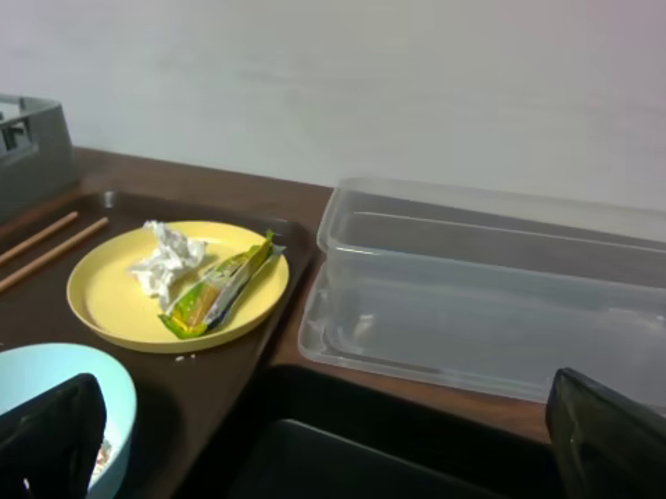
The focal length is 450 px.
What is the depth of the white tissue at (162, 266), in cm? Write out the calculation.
Real size ≈ 6.4 cm
Opposite edges: (149, 296), (178, 232)
Size in the image = √((178 − 149)² + (296 − 232)²) = 70 px
Depth = focal length × real size / size in the image = 450 × 6.4 / 70 = 41.1 cm
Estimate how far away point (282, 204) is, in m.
0.57
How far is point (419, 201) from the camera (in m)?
0.38
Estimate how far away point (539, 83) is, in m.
0.50
